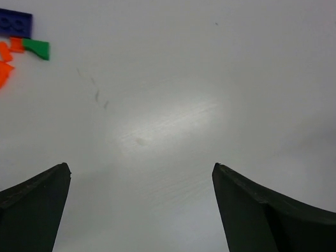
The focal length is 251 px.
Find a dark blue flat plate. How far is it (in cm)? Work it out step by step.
Pixel: (3, 20)
Opposite edges: (1, 36), (5, 9)
Apparent size = √((5 - 1)² + (36 - 9)²) = 27 px
True size ≈ 3.4 cm
Distance = focal length · true size / apparent size = 251 · 3.4 / 27 = 31.6 cm
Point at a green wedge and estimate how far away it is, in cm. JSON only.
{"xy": [36, 47], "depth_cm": 31.7}
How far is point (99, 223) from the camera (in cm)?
33.3
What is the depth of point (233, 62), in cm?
40.4
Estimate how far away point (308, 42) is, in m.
0.450
